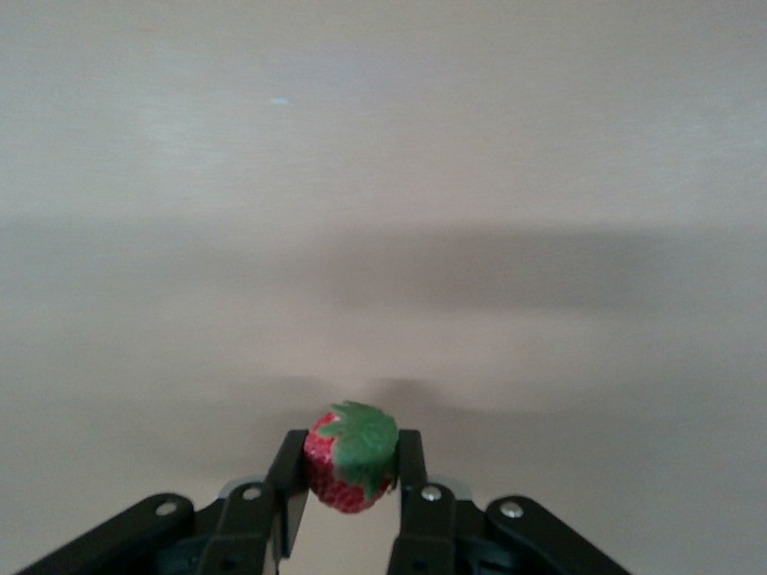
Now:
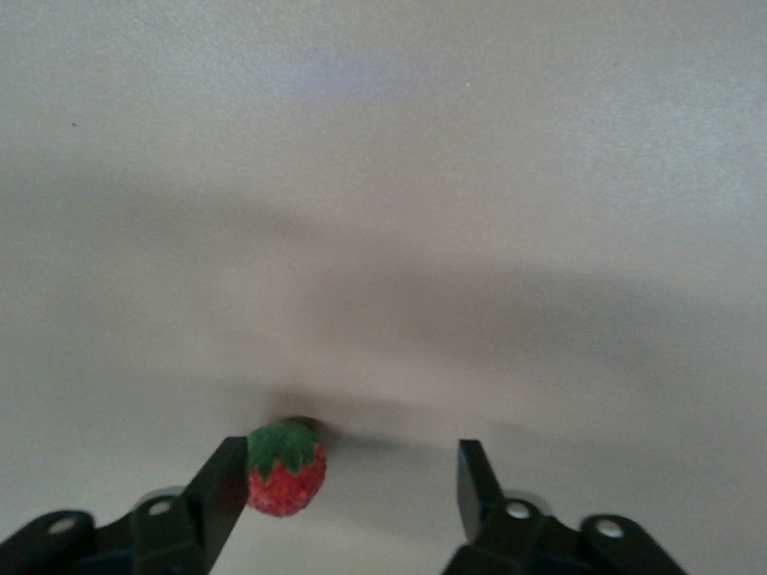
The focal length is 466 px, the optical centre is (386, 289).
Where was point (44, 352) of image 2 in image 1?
out of view
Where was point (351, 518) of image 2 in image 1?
out of view
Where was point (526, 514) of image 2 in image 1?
on the gripper
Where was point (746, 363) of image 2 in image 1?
out of view
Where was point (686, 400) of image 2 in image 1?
out of view
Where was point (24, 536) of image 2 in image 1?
on the gripper
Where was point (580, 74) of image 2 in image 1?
out of view
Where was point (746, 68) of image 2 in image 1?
out of view
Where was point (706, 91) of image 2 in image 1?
out of view
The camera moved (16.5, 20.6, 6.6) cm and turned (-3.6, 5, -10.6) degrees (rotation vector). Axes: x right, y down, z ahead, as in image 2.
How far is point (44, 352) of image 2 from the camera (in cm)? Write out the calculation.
Match in image 1: out of view, so can't triangulate
Estimated depth ≈ 17.2 cm
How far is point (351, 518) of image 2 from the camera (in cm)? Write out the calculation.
Match in image 1: out of view, so can't triangulate
Estimated depth ≈ 19.0 cm
